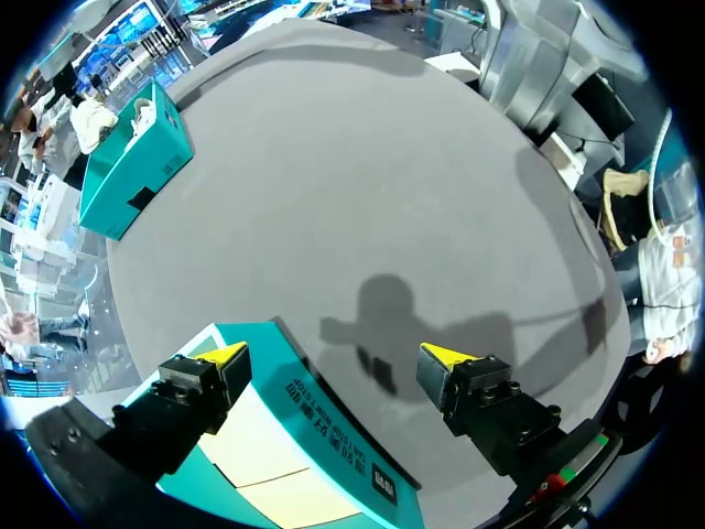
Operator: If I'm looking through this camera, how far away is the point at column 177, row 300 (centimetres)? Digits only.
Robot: 32.8
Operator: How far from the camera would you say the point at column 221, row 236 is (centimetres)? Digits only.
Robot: 34.3
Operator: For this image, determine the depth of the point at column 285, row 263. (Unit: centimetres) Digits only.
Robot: 32.4
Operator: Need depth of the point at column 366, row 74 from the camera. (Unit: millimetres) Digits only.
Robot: 401
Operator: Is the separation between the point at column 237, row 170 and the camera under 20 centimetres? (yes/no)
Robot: no
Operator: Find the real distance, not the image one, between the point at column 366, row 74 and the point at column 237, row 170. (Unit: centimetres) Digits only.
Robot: 35.9
